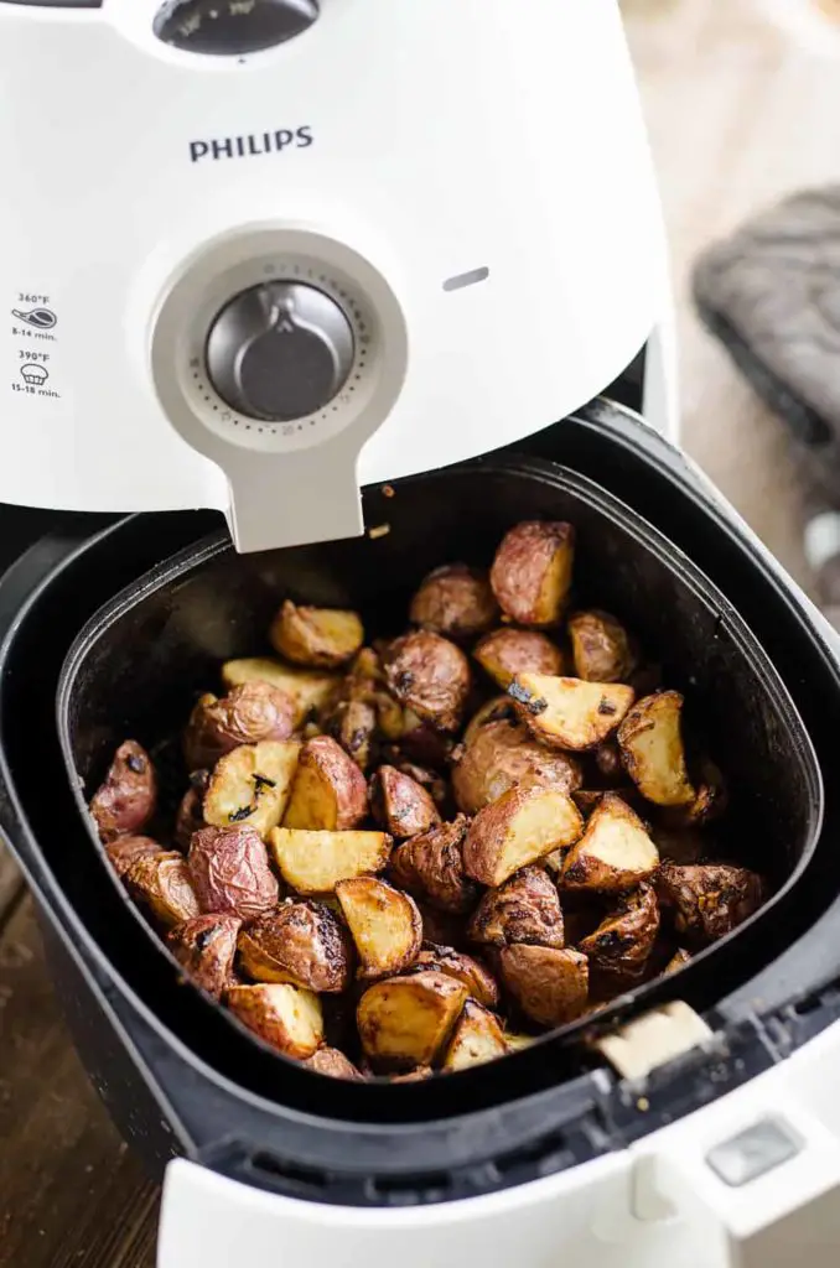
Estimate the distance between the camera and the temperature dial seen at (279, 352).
approx. 560 millimeters
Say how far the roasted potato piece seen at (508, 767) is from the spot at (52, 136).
approx. 221 millimeters
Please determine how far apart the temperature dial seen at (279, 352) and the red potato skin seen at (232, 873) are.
approx. 149 millimeters
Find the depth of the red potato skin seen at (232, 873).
approx. 608 millimeters
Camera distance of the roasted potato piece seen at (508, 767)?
approx. 637 millimeters
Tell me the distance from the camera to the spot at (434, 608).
approx. 684 millimeters
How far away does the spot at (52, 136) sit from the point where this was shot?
approx. 553 millimeters
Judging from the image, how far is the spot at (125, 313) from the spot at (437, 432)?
approx. 97 millimeters
